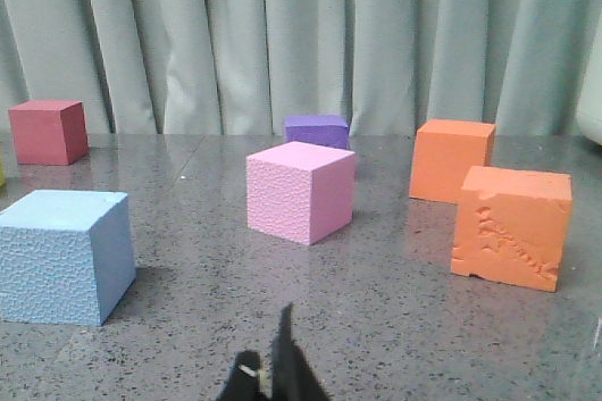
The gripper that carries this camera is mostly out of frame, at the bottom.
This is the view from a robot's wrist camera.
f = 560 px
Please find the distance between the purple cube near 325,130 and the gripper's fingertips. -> 44.5 centimetres.
